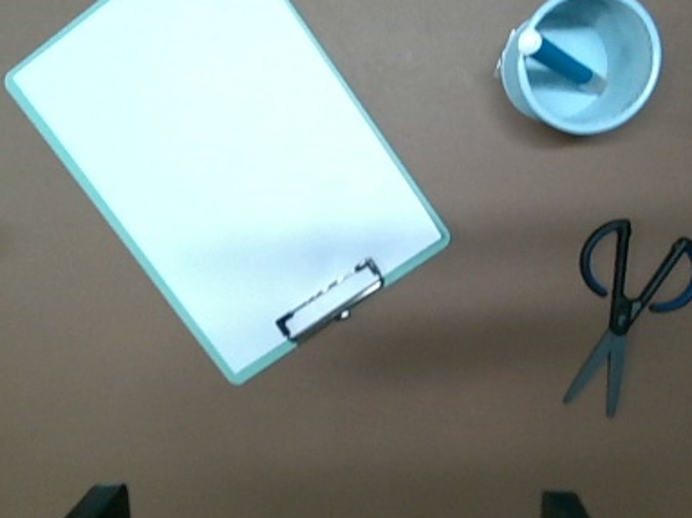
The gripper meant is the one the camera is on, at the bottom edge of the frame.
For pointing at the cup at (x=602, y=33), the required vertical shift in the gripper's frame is up.
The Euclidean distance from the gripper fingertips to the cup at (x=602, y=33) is 44.3 cm.
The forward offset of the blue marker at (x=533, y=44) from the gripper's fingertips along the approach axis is 27.3 cm.
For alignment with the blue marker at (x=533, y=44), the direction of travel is right.
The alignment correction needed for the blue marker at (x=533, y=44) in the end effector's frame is 10.1 cm to the right and 15.5 cm up.
